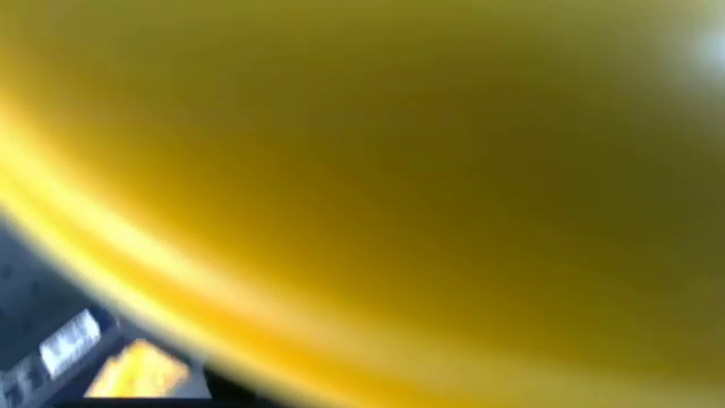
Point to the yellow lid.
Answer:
(431, 170)

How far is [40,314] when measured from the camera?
0.823 feet
